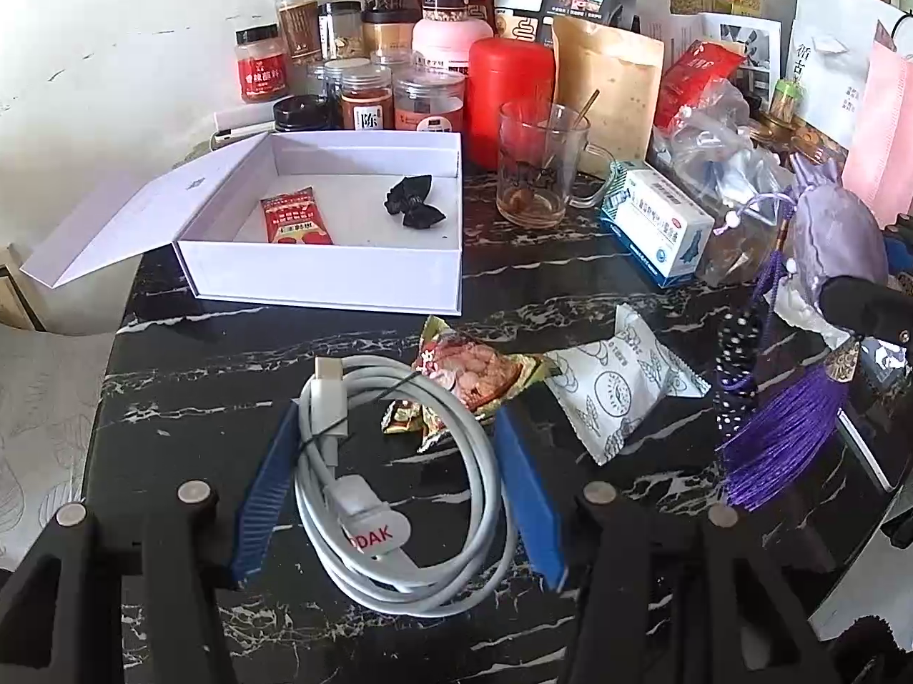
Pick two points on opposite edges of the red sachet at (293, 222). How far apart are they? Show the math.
Actual span ≈ 5.6 cm
Edges: (266, 229), (321, 215)
Span in pixels = √((321 − 266)² + (229 − 215)²) = 57 px
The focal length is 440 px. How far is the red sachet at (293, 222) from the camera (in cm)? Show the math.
Distance = focal length × actual span / span in pixels = 440 × 5.6 / 57 = 43.2 cm
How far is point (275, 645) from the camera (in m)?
0.161
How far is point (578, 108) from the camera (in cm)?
45.8
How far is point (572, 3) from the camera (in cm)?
42.5
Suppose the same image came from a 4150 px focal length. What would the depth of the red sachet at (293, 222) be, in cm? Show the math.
Distance = focal length × actual span / span in pixels = 4150 × 5.6 / 57 = 407.7 cm
